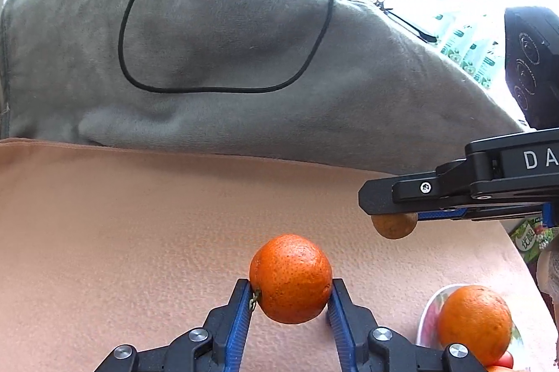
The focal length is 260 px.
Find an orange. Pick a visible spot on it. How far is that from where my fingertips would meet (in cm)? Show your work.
Where the fingertips would meet: pixel (290, 286), depth: about 13.1 cm
Orange: pixel (289, 271), depth: about 10.3 cm
Ahead = object depth - fingertip depth = 10.3 - 13.1 = -2.8 cm
Right of the fingertips: about 0.0 cm
Down from the fingertips: about -1.4 cm
Straight-line distance = sqrt(ahead^2 + right^2 + down^2) = sqrt((-2.8)^2 + 0.0^2 + (-1.4)^2) = 3.1 cm
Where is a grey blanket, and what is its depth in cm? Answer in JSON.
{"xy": [378, 101], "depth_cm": 22.0}
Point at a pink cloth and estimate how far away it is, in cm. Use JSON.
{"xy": [89, 250], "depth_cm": 14.7}
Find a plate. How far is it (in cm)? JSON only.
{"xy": [427, 333], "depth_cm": 16.6}
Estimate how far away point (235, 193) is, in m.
0.23
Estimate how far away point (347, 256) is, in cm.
22.5
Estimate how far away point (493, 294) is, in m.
0.15
